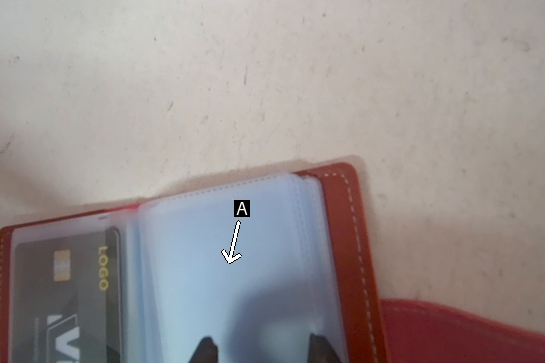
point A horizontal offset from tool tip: left by 1.2 cm
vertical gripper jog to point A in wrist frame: up by 1.1 cm
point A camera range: 11.2 cm
